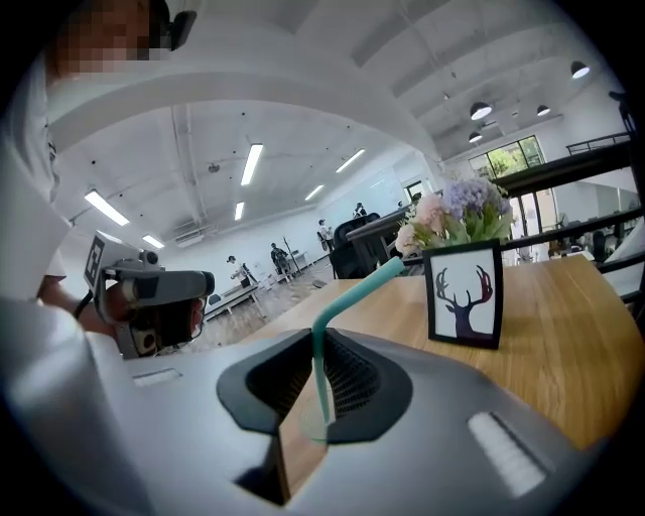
Depth estimate for the point at (219, 326), please. [centimeters] Just the number.
360
Depth estimate for the point at (345, 278), please. [centimeters] Just the number.
114
Depth estimate for the point at (371, 323), please. [centimeters] Just the number.
45
Depth estimate for the point at (221, 151), please. [centimeters] Just the number.
246
Depth estimate for the point at (383, 197), please. [centimeters] Just the number.
475
